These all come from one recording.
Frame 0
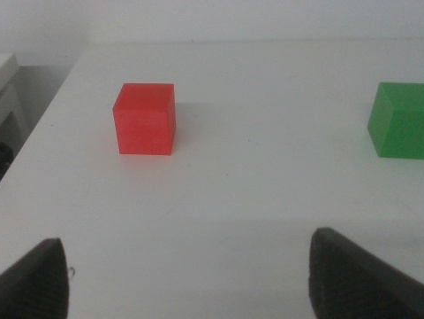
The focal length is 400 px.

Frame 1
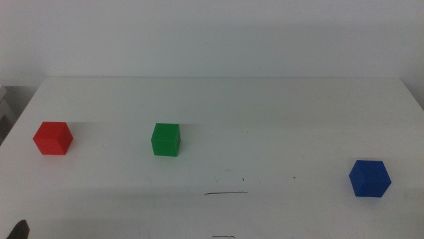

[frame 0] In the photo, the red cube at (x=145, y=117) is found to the left of the gripper.
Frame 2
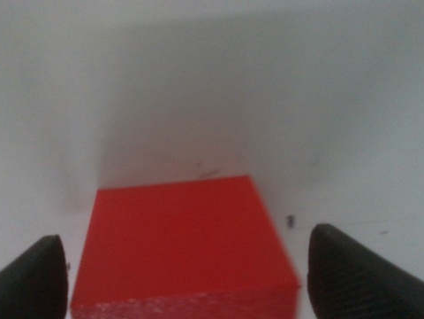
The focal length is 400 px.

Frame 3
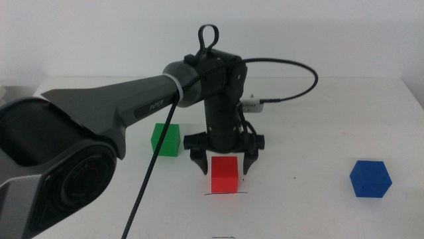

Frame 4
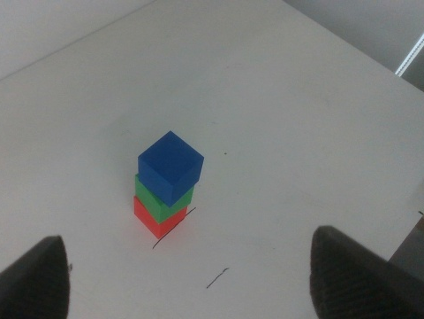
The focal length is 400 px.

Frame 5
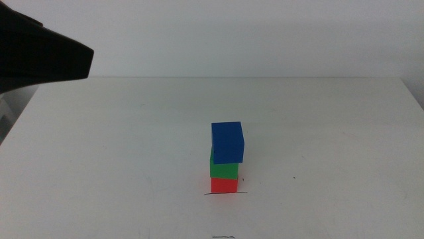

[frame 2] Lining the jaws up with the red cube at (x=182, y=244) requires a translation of 0.00 meters to the left and 0.01 meters up.
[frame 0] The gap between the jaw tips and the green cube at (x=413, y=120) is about 0.30 meters.
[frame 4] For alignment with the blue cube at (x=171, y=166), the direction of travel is left.
